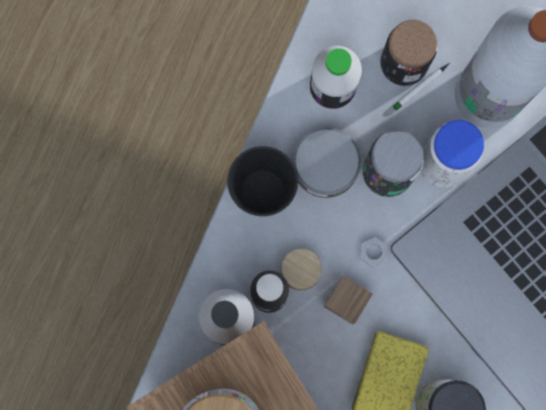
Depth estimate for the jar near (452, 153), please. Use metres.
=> It's about 1.36 m away.
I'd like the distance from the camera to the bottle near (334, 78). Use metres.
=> I'd estimate 1.39 m.
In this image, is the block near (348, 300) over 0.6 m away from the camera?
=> yes
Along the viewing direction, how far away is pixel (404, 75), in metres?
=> Around 1.46 m.
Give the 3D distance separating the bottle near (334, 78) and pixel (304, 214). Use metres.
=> Straight line: 0.19 m.
